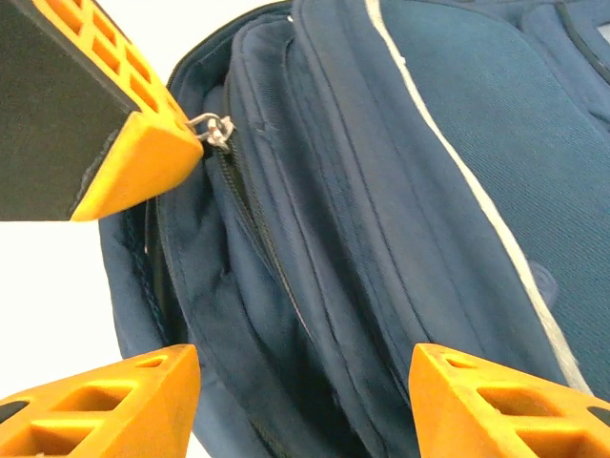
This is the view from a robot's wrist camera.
1. Point (85, 364) vs point (559, 399): is the first one farther from the camera?
yes
2. Which is nearer in depth, point (364, 410) or point (52, 443)?
point (52, 443)
3. Point (324, 185) closer than 3 in to the lens?
no
4. How far away from the viewer does point (330, 177) sit?
5.3 in
5. Check whether the distance from the camera to point (71, 297) exceeds 12 in.
no
